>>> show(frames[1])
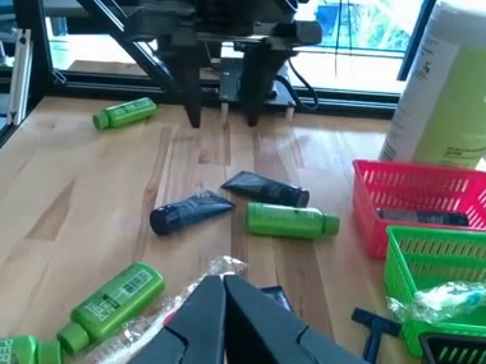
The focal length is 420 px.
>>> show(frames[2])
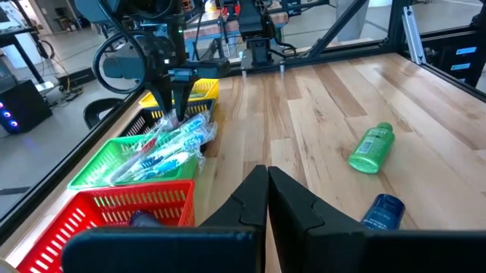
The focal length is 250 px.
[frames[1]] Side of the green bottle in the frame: left.
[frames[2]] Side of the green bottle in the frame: right.
